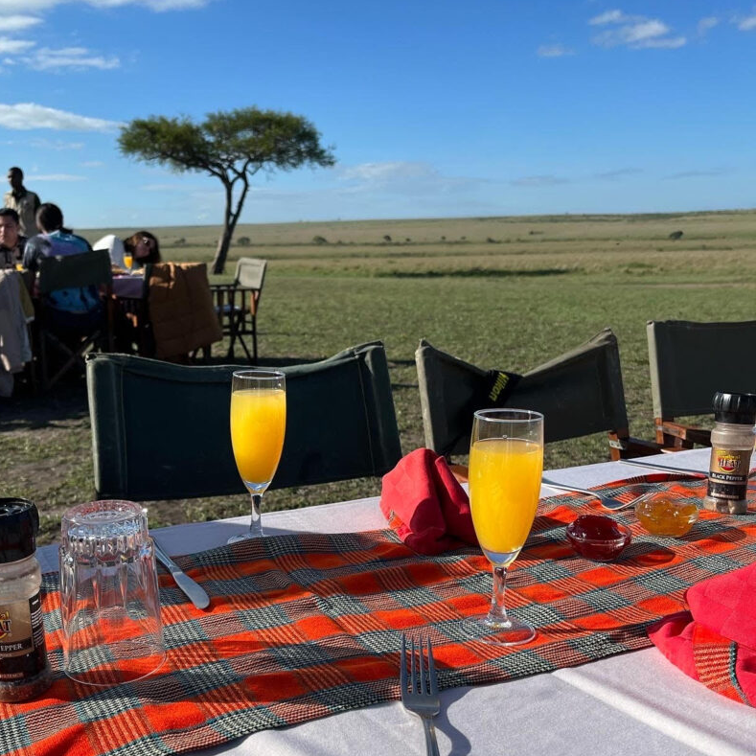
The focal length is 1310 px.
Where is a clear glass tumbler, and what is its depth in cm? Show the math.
Pixel: (108, 593)
Endpoints: (103, 500), (114, 683)
Span in the image = √((114 - 103)² + (683 - 500)²) = 183 px
Actual span ≈ 12.9 cm
Depth = focal length · actual span / span in the image = 1310 · 12.9 / 183 = 92.3 cm
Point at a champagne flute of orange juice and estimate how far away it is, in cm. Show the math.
Pixel: (504, 505)
Endpoints: (498, 642), (508, 408)
Span in the image = √((508 - 498)² + (642 - 408)²) = 234 px
Actual span ≈ 17.2 cm
Depth = focal length · actual span / span in the image = 1310 · 17.2 / 234 = 96.3 cm
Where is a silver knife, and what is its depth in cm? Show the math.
Pixel: (663, 468)
Endpoints: (616, 460), (708, 475)
Span in the image = √((708 - 616)² + (475 - 460)²) = 93 px
Actual span ≈ 9.8 cm
Depth = focal length · actual span / span in the image = 1310 · 9.8 / 93 = 138.0 cm
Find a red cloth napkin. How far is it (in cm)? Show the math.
Pixel: (426, 505)
Endpoints: (400, 458), (452, 550)
Span in the image = √((452 - 400)² + (550 - 458)²) = 106 px
Actual span ≈ 8.9 cm
Depth = focal length · actual span / span in the image = 1310 · 8.9 / 106 = 110.0 cm
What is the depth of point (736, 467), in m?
1.20
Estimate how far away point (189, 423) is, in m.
1.50
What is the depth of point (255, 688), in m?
0.87
